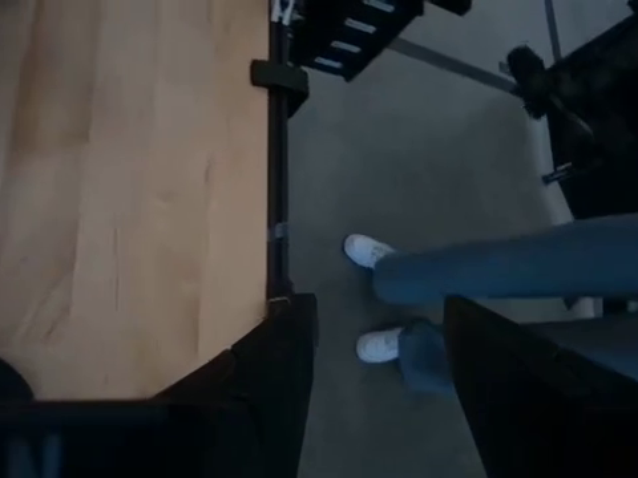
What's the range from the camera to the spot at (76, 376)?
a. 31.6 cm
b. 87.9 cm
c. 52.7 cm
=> a
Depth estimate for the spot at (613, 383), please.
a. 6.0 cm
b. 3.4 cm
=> a
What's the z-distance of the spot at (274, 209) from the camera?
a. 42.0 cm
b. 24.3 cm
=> a
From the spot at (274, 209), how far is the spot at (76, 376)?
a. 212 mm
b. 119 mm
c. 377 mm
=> a
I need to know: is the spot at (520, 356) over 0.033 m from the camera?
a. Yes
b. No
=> a
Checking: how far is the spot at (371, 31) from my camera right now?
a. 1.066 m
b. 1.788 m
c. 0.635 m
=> c
